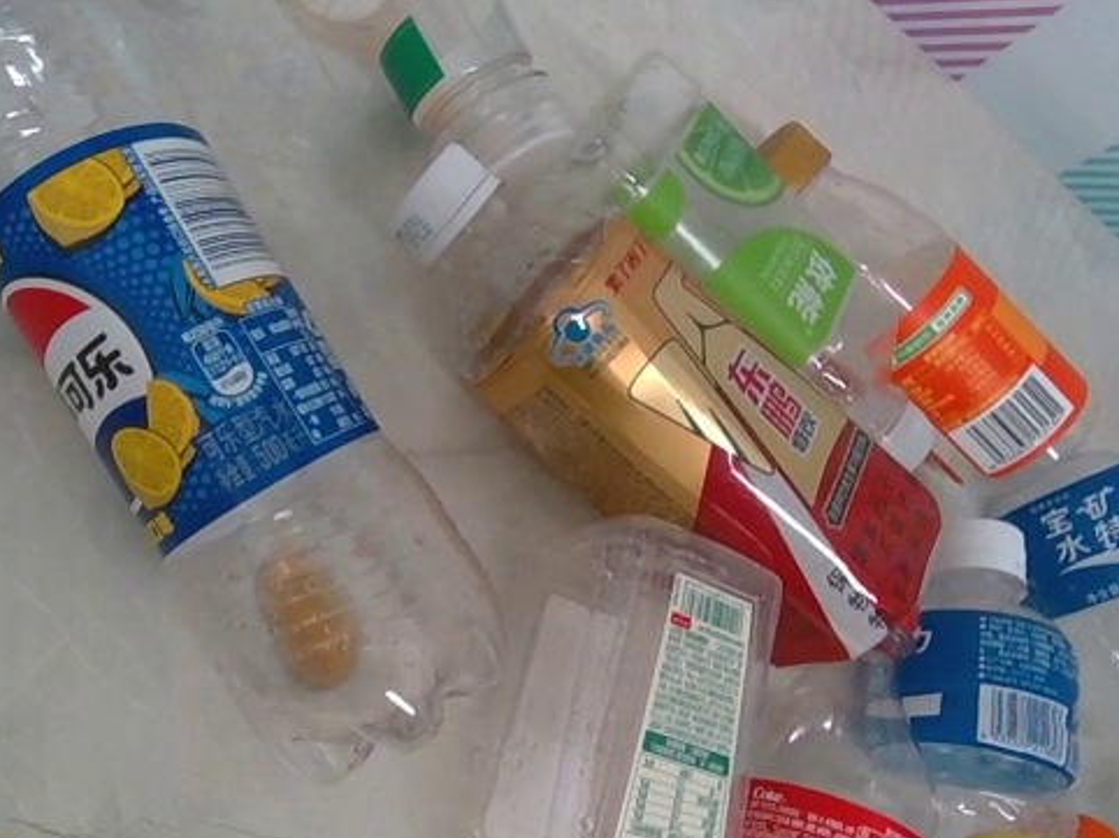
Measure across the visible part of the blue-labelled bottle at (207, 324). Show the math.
Real size: about 5.3 cm
Edge pixels: (70, 408), (286, 276)
Apparent size = sqrt((286 - 70)^2 + (408 - 276)^2) = 253 px
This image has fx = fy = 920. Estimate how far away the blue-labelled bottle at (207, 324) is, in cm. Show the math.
Distance = focal length * real size / apparent size = 920 * 5.3 / 253 = 19.3 cm
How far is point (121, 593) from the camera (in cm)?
21.9
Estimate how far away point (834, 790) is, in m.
0.247
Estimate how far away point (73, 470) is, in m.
0.219
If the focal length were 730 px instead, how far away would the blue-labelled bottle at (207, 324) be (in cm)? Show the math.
Distance = focal length * real size / apparent size = 730 * 5.3 / 253 = 15.3 cm
